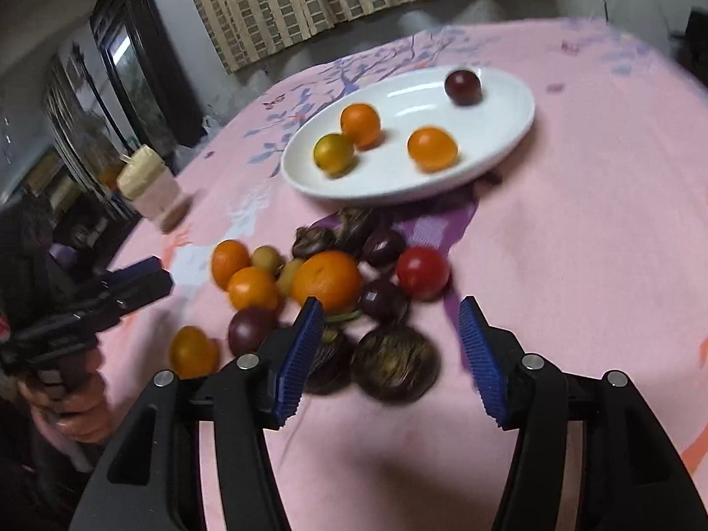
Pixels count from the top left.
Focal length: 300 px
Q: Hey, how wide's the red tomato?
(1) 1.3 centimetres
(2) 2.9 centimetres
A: 2
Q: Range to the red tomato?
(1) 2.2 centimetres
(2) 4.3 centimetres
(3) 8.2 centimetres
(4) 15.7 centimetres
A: 4
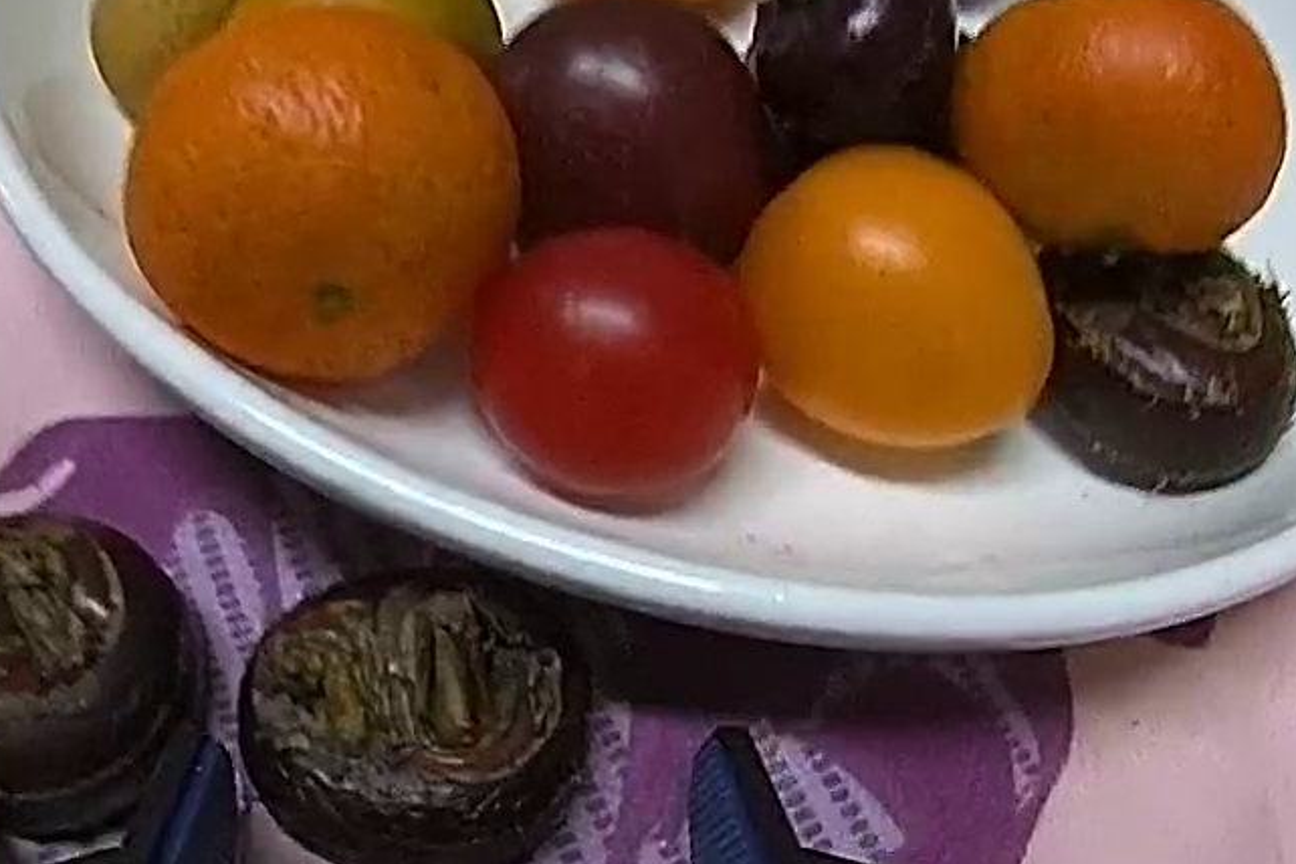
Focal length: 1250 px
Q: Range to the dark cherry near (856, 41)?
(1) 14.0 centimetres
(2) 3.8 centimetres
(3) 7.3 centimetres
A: 1
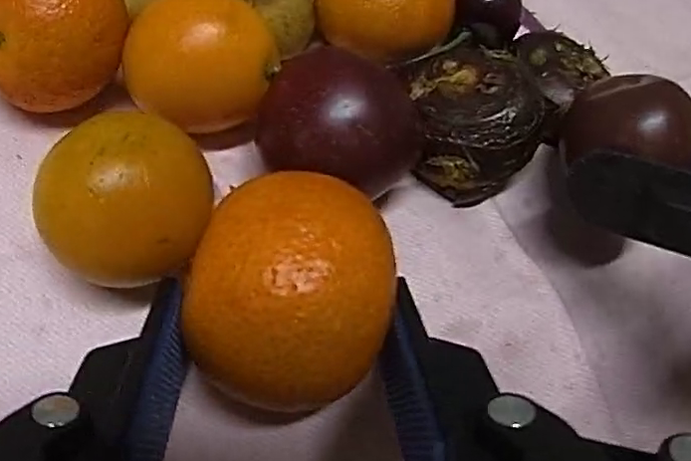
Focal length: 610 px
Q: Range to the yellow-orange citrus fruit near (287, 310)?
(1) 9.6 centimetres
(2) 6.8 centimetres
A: 1
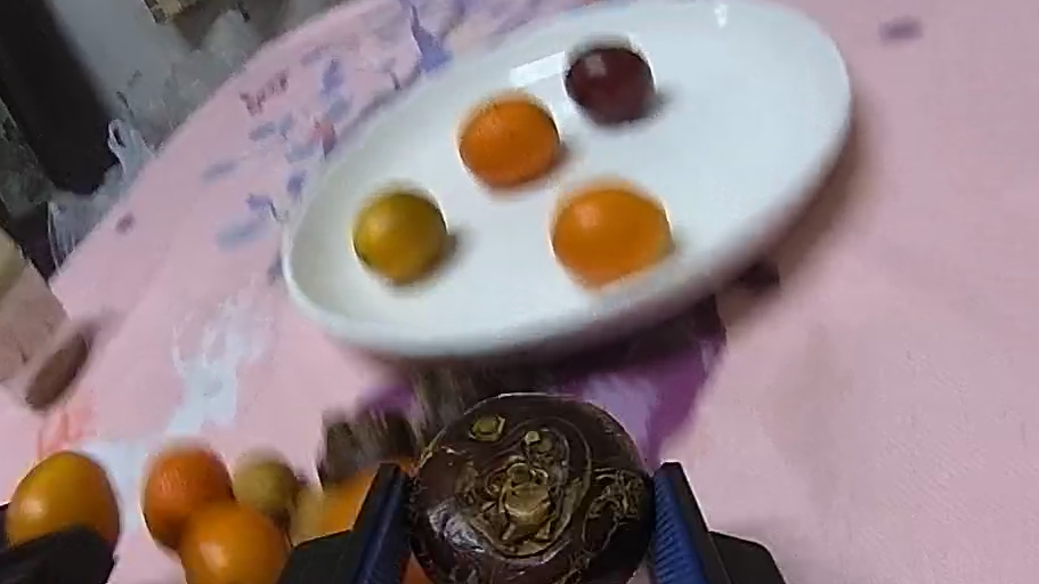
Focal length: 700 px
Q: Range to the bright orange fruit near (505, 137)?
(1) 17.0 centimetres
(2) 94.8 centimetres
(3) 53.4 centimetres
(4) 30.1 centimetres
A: 4
